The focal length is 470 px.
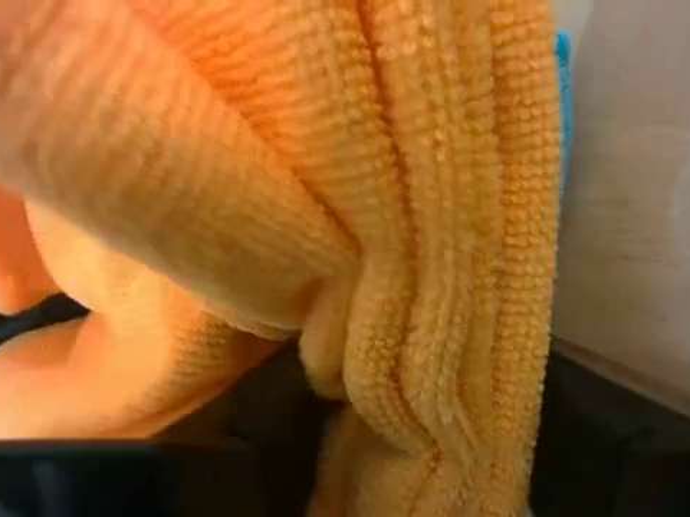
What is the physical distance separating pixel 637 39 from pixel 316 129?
0.212ft

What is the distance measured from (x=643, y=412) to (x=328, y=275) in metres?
0.050

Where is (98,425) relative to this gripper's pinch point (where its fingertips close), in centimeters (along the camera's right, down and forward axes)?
(-7.3, 1.9, 0.0)

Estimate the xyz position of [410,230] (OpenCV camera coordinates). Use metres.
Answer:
(0.010, -0.004, 0.070)

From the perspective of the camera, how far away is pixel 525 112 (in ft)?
0.212

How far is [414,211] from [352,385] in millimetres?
29

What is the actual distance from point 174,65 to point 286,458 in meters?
0.059

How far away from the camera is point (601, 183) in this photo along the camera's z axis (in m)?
0.087

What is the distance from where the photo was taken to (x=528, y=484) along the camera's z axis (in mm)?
78

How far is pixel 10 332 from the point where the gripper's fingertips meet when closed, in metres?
0.177

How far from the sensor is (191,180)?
6.7cm

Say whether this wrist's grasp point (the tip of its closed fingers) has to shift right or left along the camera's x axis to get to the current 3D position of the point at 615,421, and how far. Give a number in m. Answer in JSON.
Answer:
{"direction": "right", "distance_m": 0.020}

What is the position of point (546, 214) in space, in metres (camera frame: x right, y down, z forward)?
(0.030, -0.007, 0.068)

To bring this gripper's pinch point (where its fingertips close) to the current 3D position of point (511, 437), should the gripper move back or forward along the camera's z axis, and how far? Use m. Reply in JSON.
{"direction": "back", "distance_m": 0.034}

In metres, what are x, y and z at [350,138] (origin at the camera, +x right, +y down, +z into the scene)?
(0.001, -0.017, 0.066)

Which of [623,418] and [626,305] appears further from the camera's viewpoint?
[626,305]

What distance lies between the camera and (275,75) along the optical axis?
0.215 ft

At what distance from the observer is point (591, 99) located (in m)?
0.089

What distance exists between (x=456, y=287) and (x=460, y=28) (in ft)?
0.118

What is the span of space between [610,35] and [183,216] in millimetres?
85

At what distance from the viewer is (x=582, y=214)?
0.089 metres

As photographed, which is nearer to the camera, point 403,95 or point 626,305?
point 403,95

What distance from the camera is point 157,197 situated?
6.7 centimetres

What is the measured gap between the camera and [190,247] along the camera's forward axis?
71 millimetres
